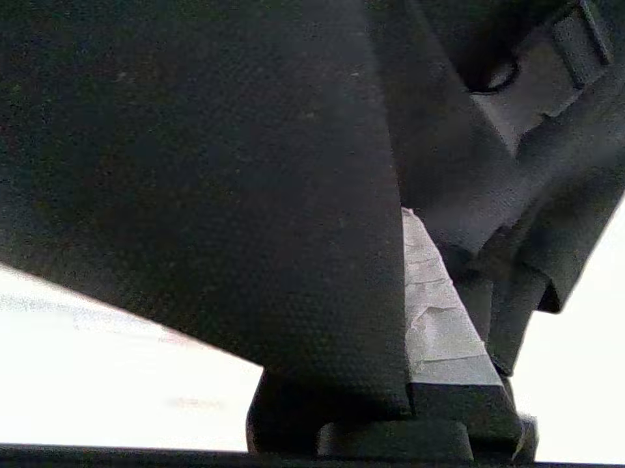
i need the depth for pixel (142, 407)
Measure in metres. Looking through the camera, pixel (142, 407) is about 0.240 metres away.
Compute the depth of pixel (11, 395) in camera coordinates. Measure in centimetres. Looking through the camera, pixel (11, 395) is about 21.7 centimetres away.
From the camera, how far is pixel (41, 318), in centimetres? The range from the camera to pixel (41, 318) is 21.7 centimetres.
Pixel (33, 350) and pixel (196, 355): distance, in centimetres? Straight-line distance, pixel (33, 350) to pixel (196, 355): 8.1 centimetres.
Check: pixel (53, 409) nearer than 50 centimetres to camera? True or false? True
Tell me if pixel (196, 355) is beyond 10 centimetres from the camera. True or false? True
